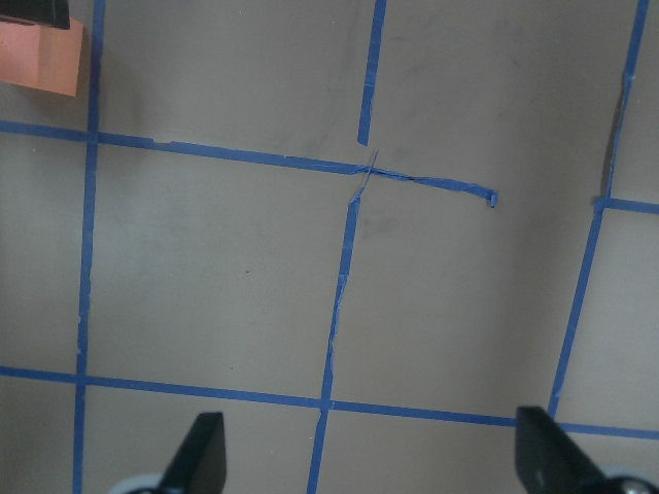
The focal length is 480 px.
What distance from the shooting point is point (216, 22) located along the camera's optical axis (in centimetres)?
42.0

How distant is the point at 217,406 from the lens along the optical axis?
1.598ft

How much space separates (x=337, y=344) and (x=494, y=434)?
0.20 metres

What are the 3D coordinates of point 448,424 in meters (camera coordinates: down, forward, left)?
(0.185, 0.501, -0.123)

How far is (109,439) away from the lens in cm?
49.0

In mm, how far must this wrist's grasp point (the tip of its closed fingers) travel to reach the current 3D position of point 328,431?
363

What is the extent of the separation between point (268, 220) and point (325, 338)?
130 millimetres

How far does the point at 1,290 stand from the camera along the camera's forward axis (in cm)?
45.7

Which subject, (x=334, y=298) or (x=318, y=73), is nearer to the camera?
(x=318, y=73)

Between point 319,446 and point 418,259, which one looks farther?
point 319,446

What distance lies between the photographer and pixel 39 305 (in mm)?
461

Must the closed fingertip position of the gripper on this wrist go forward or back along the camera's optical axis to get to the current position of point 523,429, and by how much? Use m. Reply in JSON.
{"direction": "back", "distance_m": 0.021}

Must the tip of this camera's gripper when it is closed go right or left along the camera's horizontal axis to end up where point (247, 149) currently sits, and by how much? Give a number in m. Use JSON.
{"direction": "left", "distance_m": 0.089}

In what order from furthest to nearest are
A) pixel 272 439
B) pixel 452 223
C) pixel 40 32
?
pixel 272 439 → pixel 452 223 → pixel 40 32

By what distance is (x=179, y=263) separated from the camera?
0.46 metres

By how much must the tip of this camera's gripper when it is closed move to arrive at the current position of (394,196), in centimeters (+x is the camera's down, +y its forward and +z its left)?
(-10.8, 29.3, -4.8)

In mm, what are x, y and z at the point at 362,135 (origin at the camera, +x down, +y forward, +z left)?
(-105, 442, -30)

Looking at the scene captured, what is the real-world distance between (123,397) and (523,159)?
45.8 centimetres

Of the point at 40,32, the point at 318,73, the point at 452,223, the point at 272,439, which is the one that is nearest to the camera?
the point at 40,32

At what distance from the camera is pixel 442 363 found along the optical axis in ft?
1.60

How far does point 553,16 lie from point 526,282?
0.25m

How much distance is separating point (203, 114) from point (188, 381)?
0.857 feet

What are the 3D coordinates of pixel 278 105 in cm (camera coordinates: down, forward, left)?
(-13.0, 43.5, 4.8)

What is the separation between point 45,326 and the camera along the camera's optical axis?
0.47 meters

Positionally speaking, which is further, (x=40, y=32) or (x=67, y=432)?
(x=67, y=432)

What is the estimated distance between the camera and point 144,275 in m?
0.46

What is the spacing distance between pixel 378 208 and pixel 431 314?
12.0 centimetres
